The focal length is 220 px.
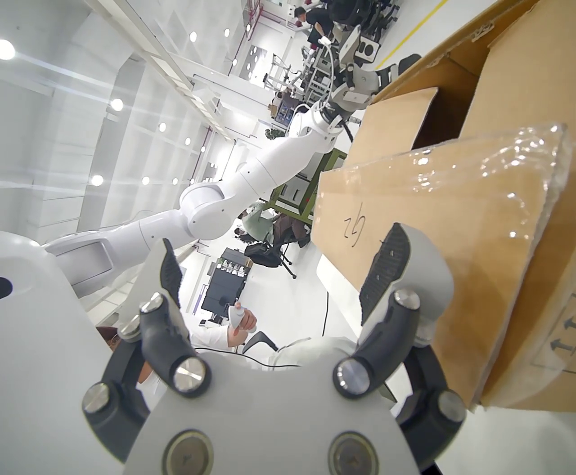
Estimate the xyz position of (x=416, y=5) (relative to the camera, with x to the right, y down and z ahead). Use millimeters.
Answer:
(1551, -2520, 2157)

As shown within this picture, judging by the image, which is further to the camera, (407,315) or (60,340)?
(60,340)

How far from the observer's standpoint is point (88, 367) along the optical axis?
0.24 metres

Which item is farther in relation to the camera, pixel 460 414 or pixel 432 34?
pixel 432 34

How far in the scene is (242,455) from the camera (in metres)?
0.04

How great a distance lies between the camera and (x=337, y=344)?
726 mm

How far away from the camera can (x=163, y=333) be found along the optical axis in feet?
0.22

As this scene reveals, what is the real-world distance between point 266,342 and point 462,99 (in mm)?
1117

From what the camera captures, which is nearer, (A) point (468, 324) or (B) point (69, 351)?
(A) point (468, 324)

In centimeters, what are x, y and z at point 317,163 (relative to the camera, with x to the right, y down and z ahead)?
(32.4, -56.4, 191.6)

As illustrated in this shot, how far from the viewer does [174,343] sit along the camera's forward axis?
6.4cm

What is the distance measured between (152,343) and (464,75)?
1.074 feet

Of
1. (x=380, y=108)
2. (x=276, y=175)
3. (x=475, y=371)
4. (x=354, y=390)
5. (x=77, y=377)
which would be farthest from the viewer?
(x=276, y=175)

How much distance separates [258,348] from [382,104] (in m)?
1.11

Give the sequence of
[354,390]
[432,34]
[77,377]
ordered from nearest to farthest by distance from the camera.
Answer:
[354,390]
[77,377]
[432,34]

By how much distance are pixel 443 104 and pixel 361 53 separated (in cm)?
21.1

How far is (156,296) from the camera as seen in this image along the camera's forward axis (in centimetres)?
7.8

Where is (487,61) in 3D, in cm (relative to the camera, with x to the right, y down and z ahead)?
(16.9, -13.5, 15.3)

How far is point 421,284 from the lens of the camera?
0.07 metres

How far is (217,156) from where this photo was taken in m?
6.70

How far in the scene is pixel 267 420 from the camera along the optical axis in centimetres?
4.9

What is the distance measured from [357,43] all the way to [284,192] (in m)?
1.76

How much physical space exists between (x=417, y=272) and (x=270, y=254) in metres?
2.80
